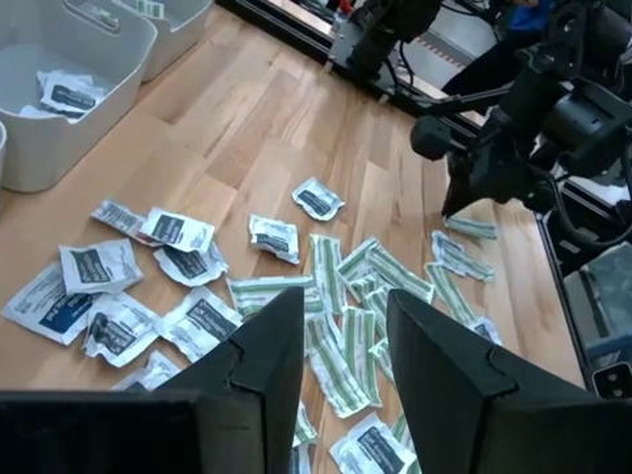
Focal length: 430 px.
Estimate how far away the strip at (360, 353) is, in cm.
38.8
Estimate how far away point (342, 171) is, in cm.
53.7
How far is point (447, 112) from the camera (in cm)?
72.8
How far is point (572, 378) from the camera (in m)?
0.484
